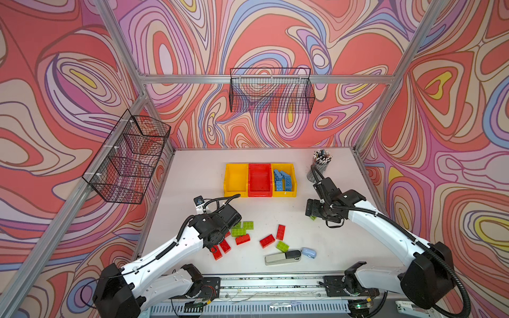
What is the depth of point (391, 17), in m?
0.777
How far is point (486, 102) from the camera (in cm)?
56.8
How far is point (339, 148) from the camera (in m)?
1.278
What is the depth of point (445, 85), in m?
0.697
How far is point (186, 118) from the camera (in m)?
1.114
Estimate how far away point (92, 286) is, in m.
0.652
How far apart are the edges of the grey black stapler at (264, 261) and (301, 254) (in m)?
0.153
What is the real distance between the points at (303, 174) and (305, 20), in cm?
72.0
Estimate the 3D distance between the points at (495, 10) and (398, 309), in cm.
98.1
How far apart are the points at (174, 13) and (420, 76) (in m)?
1.031
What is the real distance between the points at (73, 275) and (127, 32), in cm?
90.4
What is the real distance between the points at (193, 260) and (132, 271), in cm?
43.7
